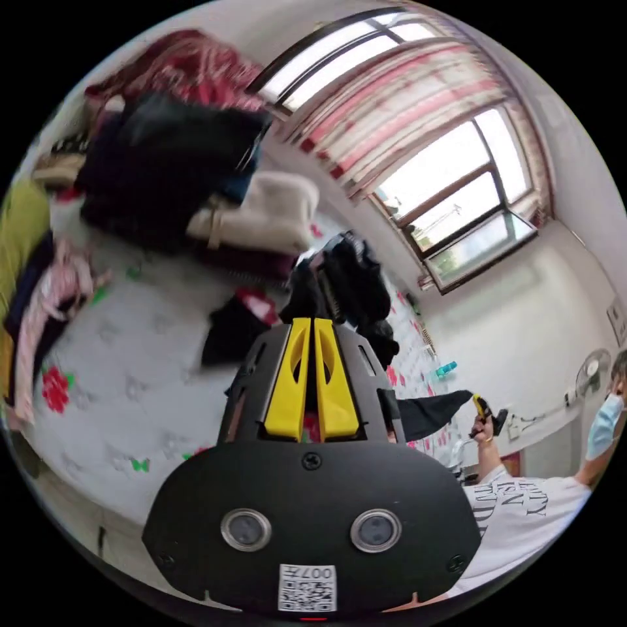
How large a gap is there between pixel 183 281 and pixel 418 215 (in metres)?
2.283

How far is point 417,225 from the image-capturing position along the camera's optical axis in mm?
1831

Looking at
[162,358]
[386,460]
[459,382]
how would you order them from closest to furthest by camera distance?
[386,460] → [162,358] → [459,382]

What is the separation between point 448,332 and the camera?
6.155ft

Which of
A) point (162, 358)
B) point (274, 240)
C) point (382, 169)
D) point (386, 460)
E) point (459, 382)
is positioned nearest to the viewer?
point (386, 460)

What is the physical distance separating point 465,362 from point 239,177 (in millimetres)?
2344

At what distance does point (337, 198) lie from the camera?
1452 mm

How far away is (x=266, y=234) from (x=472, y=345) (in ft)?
7.389

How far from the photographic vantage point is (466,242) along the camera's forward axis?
1722 millimetres

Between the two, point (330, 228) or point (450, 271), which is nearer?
point (330, 228)

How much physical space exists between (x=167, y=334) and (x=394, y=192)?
7.249 feet

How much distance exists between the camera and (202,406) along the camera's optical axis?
0.973ft

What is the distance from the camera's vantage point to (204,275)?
429 millimetres

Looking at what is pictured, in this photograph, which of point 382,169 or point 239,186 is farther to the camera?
point 382,169

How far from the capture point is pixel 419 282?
6.833 ft

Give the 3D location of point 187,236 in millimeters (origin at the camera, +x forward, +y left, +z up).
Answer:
(338, 293, 189)

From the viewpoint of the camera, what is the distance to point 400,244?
173.9 cm

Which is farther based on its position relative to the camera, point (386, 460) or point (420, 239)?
point (420, 239)

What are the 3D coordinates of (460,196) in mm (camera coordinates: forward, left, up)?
(1425, -1676, 1406)

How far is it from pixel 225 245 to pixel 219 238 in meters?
0.036

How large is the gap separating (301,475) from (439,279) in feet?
7.652

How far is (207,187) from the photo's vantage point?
0.245 metres

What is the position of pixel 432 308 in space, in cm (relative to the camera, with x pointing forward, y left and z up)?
(216.1, -157.6, 13.2)
